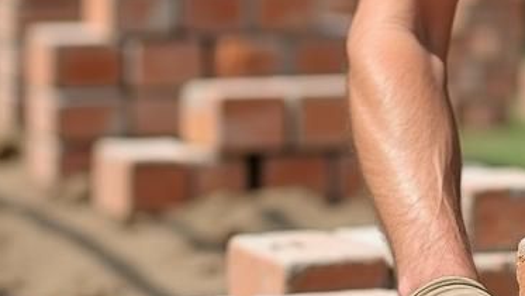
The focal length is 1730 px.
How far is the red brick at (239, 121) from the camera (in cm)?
620.3
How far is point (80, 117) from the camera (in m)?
6.742
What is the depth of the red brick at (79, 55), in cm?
673.0
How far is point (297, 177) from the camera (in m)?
6.359
